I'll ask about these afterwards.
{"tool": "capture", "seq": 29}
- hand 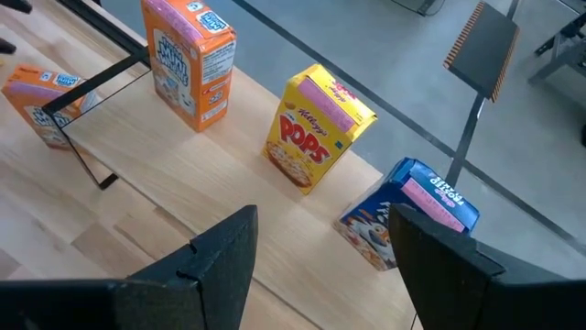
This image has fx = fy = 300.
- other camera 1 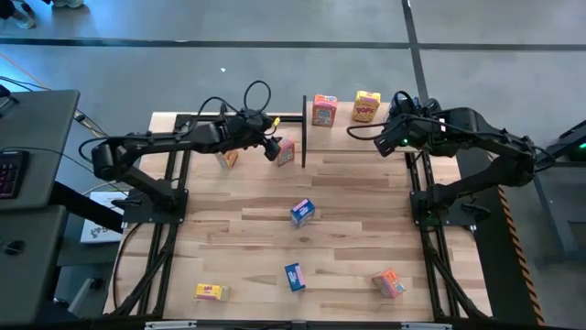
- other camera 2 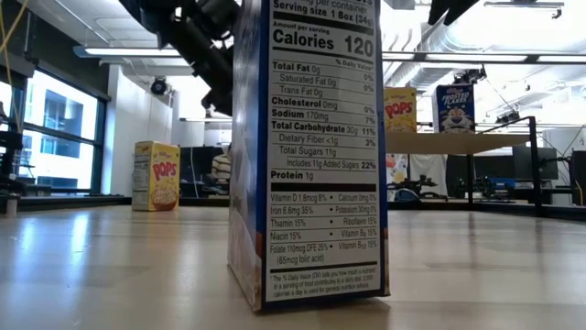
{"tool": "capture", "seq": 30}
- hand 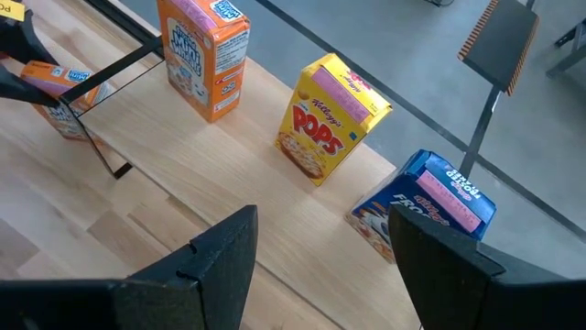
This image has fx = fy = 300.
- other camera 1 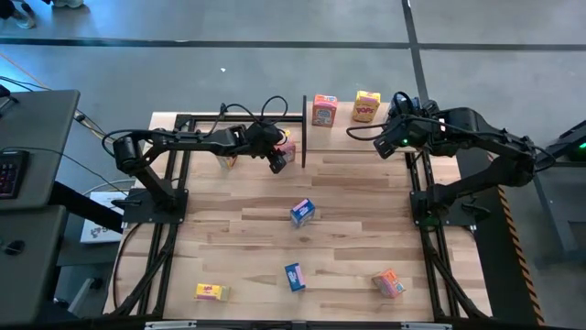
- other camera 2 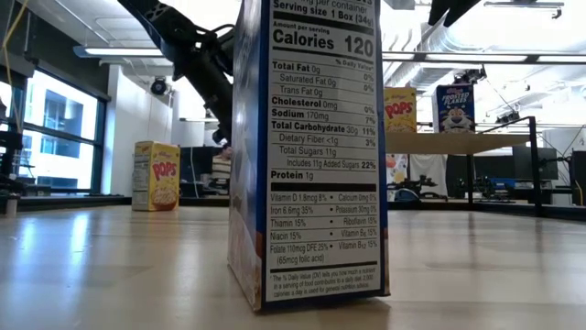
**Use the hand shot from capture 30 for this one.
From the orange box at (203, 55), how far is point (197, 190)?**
The distance from the orange box at (203, 55) to point (197, 190) is 0.128 meters.

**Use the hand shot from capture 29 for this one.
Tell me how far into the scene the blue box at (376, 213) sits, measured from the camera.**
In camera coordinates, the blue box at (376, 213) has a depth of 0.264 meters.

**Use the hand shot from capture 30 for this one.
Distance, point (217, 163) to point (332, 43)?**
The straight-line distance between point (217, 163) and point (332, 43) is 1.883 meters.

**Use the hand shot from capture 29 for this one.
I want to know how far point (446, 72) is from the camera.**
The camera depth at point (446, 72) is 2.348 meters.

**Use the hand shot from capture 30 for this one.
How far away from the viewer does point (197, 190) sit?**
Along the camera's viewing axis, point (197, 190) is 0.296 meters out.

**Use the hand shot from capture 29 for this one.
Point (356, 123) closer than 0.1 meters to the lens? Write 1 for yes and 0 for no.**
0

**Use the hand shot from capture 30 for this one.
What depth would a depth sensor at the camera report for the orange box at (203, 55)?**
Relative to the camera, the orange box at (203, 55) sits at a depth of 0.253 meters.

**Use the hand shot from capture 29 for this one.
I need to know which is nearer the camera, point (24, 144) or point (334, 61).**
Of point (24, 144) and point (334, 61), nearest the camera position is point (24, 144).

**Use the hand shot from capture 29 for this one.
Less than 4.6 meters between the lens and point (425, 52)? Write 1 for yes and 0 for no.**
1

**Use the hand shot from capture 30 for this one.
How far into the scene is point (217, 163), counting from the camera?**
The distance from the camera to point (217, 163) is 0.314 meters.

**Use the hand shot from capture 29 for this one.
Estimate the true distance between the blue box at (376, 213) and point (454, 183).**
The distance of the blue box at (376, 213) from point (454, 183) is about 1.786 meters.

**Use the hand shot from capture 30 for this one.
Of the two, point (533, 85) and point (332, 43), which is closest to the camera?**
Between point (533, 85) and point (332, 43), the one more in the foreground is point (332, 43).

